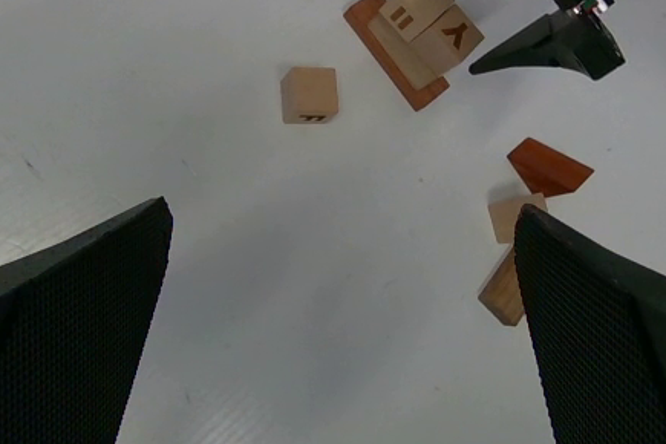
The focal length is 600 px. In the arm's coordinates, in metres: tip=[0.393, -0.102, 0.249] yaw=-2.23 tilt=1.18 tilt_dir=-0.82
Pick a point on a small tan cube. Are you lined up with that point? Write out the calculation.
Small tan cube: pixel (311, 101)
Going straight down, the gripper lands at: (214, 270)
Gap right in the image ~ 0.049 m
Gap up in the image ~ 0.105 m
Image right, in the arm's axes = (cos(yaw), sin(yaw)) = (cos(-2.23), sin(-2.23)) = (-0.612, -0.790)
Image up, in the arm's axes = (-sin(yaw), cos(yaw)) = (0.790, -0.612)
Move = gap right * image right + gap up * image up = 0.049 * (-0.612, -0.790) + 0.105 * (0.790, -0.612) = (0.053, -0.103) m
Target = tip + move = (0.393, -0.102) + (0.053, -0.103) = (0.446, -0.205) m
Distance to move = sqrt(0.053**2 + (-0.103)**2) = 0.116 m
Lined up (within 0.02 m)? 0.116 >= 0.02, so no
